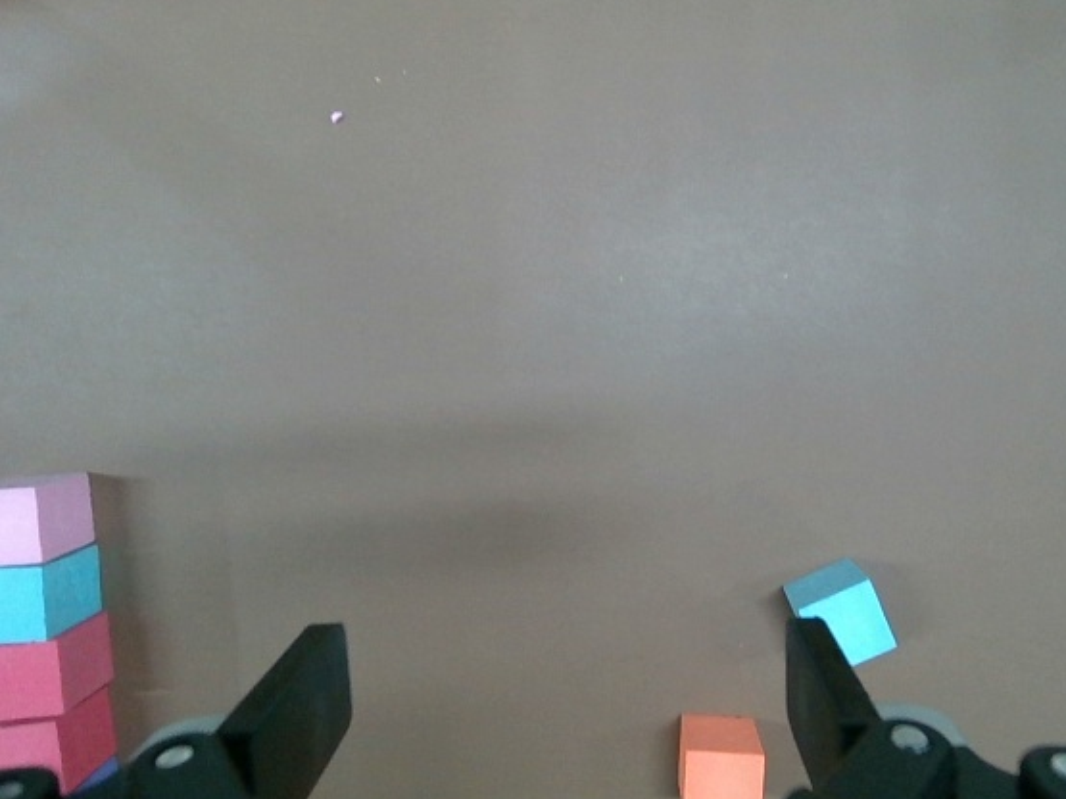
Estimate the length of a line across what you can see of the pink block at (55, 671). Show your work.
Actual size ≈ 5.9 cm
Edge pixels: (45, 641), (67, 709)
Size in pixels = sqrt((67 - 45)^2 + (709 - 641)^2) = 71 px
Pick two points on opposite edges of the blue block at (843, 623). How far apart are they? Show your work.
Actual size ≈ 7.8 cm
Edge pixels: (820, 569), (861, 662)
Size in pixels = sqrt((861 - 820)^2 + (662 - 569)^2) = 102 px
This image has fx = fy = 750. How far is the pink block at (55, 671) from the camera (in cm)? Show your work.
Distance = focal length * actual size / size in pixels = 750 * 5.9 / 71 = 62.3 cm
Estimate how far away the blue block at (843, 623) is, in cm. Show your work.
Distance = focal length * actual size / size in pixels = 750 * 7.8 / 102 = 57.4 cm
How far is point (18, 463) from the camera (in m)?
0.626
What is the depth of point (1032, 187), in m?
0.616
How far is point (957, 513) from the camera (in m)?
0.628
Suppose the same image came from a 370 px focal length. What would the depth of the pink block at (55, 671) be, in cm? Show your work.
Distance = focal length * actual size / size in pixels = 370 * 5.9 / 71 = 30.7 cm
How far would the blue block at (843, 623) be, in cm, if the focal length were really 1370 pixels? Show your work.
Distance = focal length * actual size / size in pixels = 1370 * 7.8 / 102 = 104.8 cm
